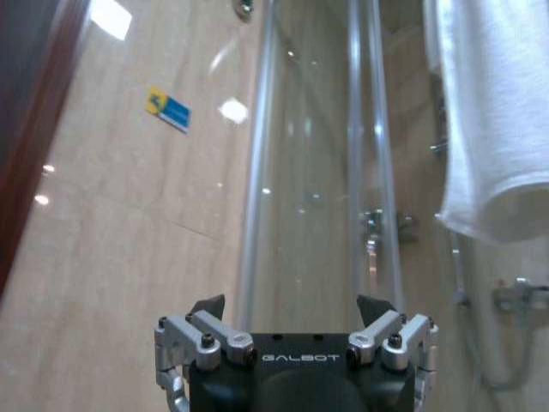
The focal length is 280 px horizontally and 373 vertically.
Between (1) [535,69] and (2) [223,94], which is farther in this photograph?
(2) [223,94]

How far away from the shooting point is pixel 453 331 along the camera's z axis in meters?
1.082

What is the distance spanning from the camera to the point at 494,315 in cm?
101.7

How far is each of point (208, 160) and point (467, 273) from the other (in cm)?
102.5

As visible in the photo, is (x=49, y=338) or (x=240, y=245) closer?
(x=49, y=338)

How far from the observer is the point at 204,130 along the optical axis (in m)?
0.837

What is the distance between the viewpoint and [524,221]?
16.41 inches

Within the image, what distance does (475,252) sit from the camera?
3.564 ft

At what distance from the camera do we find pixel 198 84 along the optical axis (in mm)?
849

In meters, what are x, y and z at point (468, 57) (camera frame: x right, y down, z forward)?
(0.345, -0.207, 0.501)

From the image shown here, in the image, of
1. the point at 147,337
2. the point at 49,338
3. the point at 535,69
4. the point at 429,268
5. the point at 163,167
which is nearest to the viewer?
the point at 535,69

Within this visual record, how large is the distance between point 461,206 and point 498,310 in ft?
2.585

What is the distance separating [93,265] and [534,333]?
51.74 inches

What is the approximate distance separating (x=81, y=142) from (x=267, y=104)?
1.921 ft

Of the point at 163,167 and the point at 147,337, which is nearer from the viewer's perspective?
the point at 147,337

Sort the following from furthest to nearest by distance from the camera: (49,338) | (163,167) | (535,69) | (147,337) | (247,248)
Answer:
(247,248), (163,167), (147,337), (49,338), (535,69)

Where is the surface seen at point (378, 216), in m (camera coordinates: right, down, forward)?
(0.207, 0.009, 0.571)

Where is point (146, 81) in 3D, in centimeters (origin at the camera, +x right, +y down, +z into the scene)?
(-35.1, -26.0, 74.1)

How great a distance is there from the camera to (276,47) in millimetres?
1104

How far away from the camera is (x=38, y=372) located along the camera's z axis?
50.3 centimetres

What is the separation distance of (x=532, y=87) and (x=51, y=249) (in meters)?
0.839

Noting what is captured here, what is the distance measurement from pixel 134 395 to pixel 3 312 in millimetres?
261

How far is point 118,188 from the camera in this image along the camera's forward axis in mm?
649
